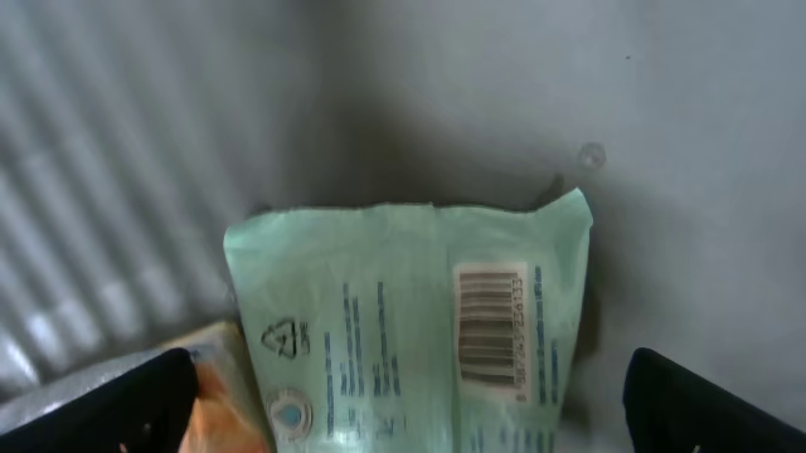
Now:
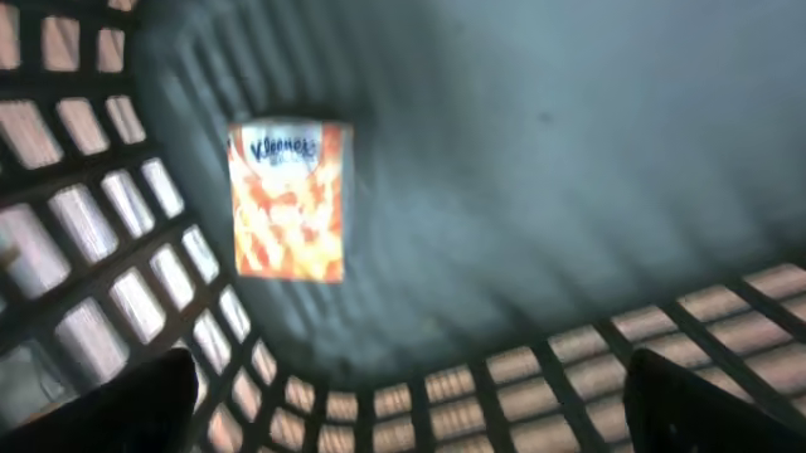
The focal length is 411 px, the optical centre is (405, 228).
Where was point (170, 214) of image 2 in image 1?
out of view
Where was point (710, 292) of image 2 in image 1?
out of view
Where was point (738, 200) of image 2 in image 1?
out of view
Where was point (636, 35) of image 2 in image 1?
out of view
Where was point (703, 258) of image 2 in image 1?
out of view
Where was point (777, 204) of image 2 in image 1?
out of view
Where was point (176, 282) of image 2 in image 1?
out of view
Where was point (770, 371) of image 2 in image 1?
out of view
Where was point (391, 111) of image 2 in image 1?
[274, 155]
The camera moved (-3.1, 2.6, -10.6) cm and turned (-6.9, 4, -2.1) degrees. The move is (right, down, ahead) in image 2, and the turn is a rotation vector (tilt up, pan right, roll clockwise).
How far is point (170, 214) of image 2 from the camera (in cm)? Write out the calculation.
In image 1: out of view, so can't triangulate
Depth by eye ~ 18.8 cm
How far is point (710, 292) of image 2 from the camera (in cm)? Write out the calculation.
In image 1: out of view, so can't triangulate
Depth by eye ~ 21.9 cm
